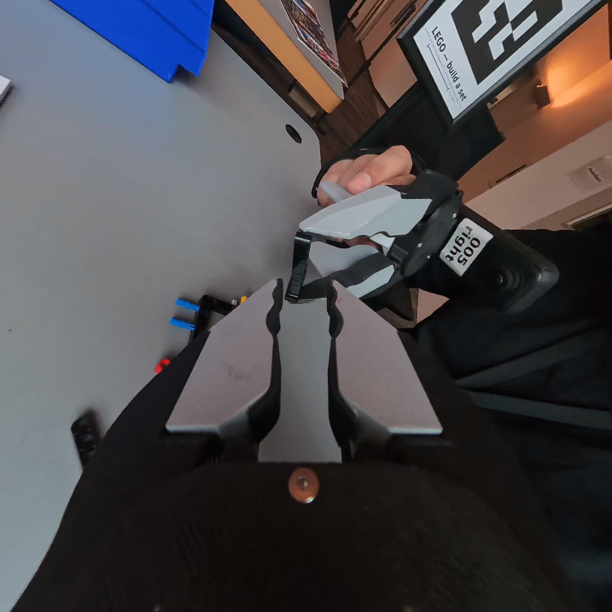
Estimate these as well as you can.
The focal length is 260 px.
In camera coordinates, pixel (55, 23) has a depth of 20.6 centimeters.
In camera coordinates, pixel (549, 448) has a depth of 23.8 centimeters.
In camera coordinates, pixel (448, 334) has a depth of 35.0 centimeters.
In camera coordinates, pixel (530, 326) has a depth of 28.5 centimeters.
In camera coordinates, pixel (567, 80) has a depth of 384.5 centimeters.
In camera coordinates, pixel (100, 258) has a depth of 16.7 centimeters.
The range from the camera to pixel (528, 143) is 375.0 centimeters.
